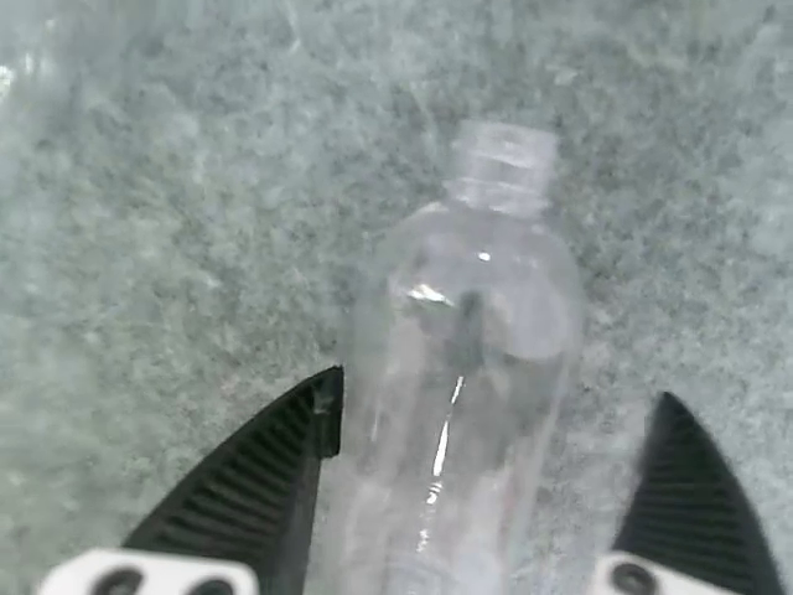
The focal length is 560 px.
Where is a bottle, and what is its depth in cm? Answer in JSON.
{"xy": [464, 353], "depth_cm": 13.2}
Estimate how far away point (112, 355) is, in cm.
12.8
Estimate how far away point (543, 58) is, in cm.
11.6
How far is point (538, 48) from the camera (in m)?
0.115
